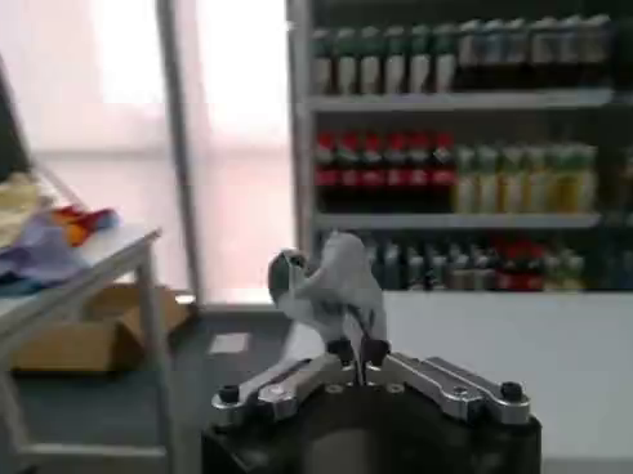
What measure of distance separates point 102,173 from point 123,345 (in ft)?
2.842

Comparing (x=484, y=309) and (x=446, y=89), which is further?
(x=446, y=89)

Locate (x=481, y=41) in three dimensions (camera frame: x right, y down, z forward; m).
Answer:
(0.482, -0.568, 1.223)

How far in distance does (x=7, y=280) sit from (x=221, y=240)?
1.407 meters

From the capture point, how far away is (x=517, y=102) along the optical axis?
1.206m

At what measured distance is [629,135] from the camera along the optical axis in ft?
3.730

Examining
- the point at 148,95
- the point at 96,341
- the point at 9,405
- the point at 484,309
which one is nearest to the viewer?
the point at 484,309

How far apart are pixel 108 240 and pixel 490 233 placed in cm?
118.1

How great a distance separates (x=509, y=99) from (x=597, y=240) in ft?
1.743

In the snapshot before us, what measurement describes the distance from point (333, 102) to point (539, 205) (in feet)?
2.322

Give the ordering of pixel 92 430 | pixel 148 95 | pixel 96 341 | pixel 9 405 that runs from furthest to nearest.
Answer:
pixel 148 95
pixel 96 341
pixel 92 430
pixel 9 405

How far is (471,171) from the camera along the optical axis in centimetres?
129.0

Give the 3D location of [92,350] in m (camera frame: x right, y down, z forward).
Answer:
(-0.882, 0.450, 1.692)

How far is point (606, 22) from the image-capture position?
119.6cm

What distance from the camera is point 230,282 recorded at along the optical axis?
84.88 inches

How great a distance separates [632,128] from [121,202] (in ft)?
6.830

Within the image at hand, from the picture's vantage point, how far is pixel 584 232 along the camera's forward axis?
135.9 centimetres

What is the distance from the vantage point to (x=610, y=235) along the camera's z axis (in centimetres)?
123.2

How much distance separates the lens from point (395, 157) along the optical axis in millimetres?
1312

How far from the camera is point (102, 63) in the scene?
6.398 feet

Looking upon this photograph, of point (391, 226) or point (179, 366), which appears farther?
point (179, 366)

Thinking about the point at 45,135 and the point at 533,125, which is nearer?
the point at 533,125

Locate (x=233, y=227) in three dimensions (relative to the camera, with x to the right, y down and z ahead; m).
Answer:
(-0.396, -0.046, 2.073)
